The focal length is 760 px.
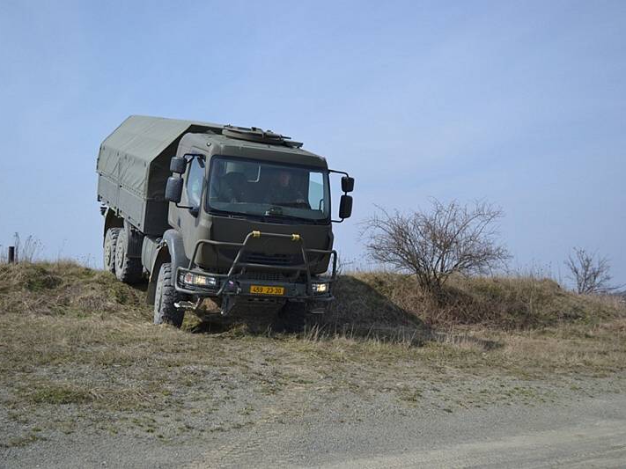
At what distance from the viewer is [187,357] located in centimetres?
1019

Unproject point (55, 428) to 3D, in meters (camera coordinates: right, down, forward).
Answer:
(-2.23, 1.68, 6.58)

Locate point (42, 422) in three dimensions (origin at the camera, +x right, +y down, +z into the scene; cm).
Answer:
(-239, 166, 673)

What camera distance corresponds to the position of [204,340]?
11.7 m

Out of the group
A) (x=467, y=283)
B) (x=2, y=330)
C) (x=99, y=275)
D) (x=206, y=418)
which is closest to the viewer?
(x=206, y=418)

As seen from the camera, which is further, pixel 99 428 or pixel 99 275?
pixel 99 275

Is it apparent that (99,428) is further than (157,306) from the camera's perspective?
No

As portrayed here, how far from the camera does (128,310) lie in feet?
47.4

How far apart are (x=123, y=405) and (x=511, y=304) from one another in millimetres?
12940

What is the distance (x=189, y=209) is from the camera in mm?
12196

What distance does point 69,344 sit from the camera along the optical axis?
1047 cm

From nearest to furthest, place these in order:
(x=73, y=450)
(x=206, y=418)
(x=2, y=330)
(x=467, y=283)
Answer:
1. (x=73, y=450)
2. (x=206, y=418)
3. (x=2, y=330)
4. (x=467, y=283)

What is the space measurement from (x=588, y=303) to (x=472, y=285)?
11.6 ft

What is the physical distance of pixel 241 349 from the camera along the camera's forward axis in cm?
1131

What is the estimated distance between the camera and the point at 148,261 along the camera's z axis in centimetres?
1396

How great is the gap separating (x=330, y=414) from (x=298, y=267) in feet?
15.0

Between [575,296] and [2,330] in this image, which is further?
[575,296]

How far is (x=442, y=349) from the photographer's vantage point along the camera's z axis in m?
12.9

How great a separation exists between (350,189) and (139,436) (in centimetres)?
729

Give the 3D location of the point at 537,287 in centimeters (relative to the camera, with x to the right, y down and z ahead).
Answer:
(580, 137, 1985)

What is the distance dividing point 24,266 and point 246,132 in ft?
18.5

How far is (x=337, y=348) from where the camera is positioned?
1184 centimetres

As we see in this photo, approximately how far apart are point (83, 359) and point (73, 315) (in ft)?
14.6
